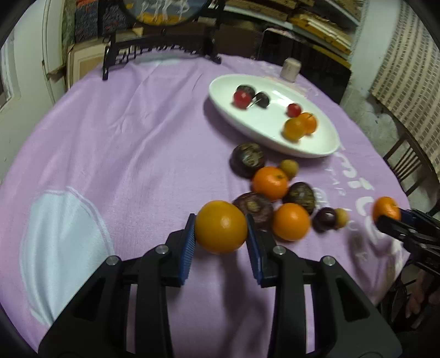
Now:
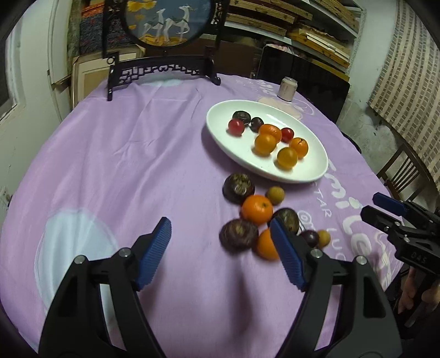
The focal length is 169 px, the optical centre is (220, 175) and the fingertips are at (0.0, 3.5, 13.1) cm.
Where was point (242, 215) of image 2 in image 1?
[253, 190]
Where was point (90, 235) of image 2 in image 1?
[76, 217]
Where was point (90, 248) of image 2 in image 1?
[76, 232]
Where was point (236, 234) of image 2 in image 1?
[249, 210]
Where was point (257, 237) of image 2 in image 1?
[272, 214]
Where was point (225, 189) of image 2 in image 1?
[233, 161]
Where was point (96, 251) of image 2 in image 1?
[82, 234]
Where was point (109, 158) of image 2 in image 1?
[101, 133]
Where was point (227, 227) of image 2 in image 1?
[238, 202]
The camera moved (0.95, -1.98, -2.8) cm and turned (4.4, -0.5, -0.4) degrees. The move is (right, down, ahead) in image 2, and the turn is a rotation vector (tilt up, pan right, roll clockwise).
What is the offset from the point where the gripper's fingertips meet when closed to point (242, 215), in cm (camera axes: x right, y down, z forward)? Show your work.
Same point in image 1: (253, 190)
Lens distortion: small
With the camera's turn undone = (253, 190) rotated by (-4.4, 0.5, 0.4) degrees = (255, 203)
Parallax in x = 255 - 242 = 13 px
Pixels from centre = 255 - 220 = 35 px
Depth = (focal length * move right - pixels from centre * move ahead) / parallax = (169 * 0.95 - 35 * (-2.8)) / 13 = (160.55 - (-98)) / 13 = 258.55 / 13 = 19.9 cm
Right of the camera: about 2.7 cm
Down from the camera: about 4.9 cm
From the fingertips = (right, down, depth) - fingertips = (2.7, 4.9, 19.9) - (0.0, 3.5, 13.1) = (2.7, 1.4, 6.8) cm
Between the fingers? no
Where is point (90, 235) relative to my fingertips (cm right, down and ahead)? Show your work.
Same point in image 1: (76, 217)
Lens distortion: too large to triangulate
Estimated depth: about 13.9 cm
Right of the camera: about -14.5 cm
Down from the camera: about 6.8 cm
From the fingertips = (right, down, depth) - fingertips = (-14.5, 6.8, 13.9) - (0.0, 3.5, 13.1) = (-14.5, 3.3, 0.8) cm
Between the fingers? no
